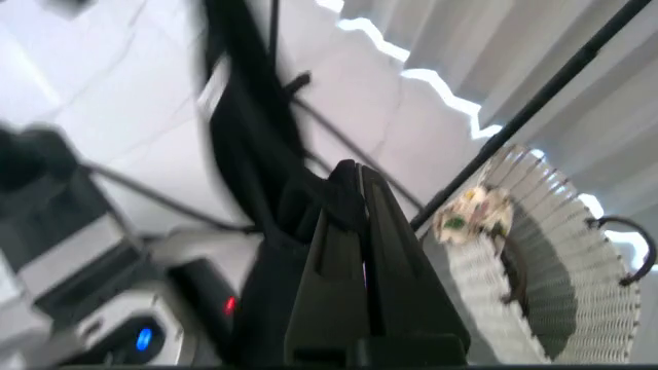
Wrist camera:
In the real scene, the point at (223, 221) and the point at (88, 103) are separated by 64.7 centimetres, point to point.
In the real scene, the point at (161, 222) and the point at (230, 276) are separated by 40.4 centimetres, point to point.
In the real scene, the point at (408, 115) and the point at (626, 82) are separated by 69.2 centimetres, point to point.
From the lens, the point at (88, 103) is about 114.2 centimetres away.
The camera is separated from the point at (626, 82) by 99.2 centimetres.
